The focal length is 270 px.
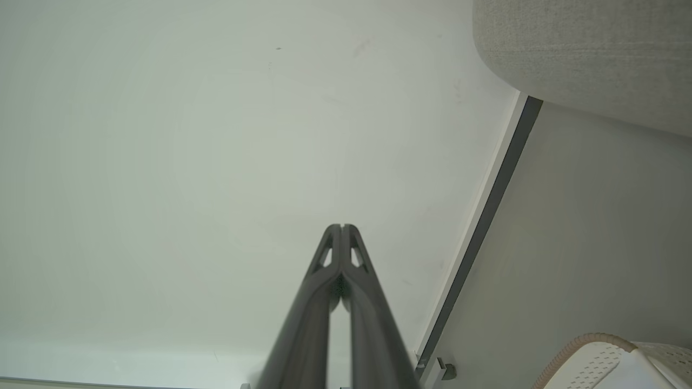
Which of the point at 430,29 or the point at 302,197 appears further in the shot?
the point at 302,197

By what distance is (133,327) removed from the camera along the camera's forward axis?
870 millimetres

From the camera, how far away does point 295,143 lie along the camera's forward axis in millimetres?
612

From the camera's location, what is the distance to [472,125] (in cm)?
62.1

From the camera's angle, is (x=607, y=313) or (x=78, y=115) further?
(x=78, y=115)

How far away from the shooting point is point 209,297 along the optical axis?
827 mm

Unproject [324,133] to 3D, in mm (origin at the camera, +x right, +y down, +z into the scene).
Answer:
(-48, -179, 605)

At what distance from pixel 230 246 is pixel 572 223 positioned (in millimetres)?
809

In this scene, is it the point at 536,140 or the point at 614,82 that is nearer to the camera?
the point at 614,82

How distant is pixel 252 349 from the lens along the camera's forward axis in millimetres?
977

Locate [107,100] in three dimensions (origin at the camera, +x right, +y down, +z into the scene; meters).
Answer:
(-0.491, -0.229, 0.532)

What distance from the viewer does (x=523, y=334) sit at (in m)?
0.62

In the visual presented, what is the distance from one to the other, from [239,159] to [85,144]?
33.3 centimetres

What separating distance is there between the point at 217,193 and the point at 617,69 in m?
0.70

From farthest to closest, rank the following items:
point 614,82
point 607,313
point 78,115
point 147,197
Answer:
point 147,197 → point 78,115 → point 607,313 → point 614,82

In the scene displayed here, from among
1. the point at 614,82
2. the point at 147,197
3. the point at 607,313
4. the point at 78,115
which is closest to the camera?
the point at 614,82

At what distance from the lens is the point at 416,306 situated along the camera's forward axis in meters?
0.93

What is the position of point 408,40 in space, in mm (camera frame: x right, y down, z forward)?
(126, -342, 526)

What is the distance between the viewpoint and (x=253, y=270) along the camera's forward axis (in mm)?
789

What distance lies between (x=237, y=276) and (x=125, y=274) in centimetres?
31.8

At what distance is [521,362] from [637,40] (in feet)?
2.33

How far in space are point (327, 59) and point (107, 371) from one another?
1.36 m

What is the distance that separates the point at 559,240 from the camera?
545 millimetres
